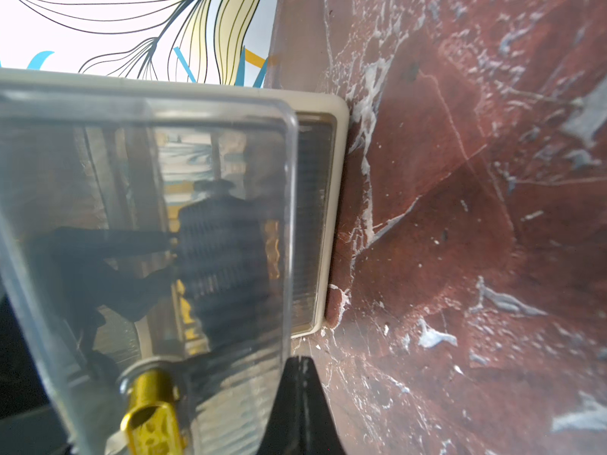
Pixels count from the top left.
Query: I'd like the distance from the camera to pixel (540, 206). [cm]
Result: Approx. 8.7 centimetres.
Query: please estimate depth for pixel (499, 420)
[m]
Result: Approx. 0.106 metres.
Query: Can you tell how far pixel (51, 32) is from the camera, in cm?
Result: Approx. 35.3 centimetres.
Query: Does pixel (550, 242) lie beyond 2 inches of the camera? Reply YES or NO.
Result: YES.
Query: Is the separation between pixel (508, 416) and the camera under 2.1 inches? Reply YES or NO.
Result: NO.
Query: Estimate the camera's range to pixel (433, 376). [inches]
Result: Approx. 5.3 inches.
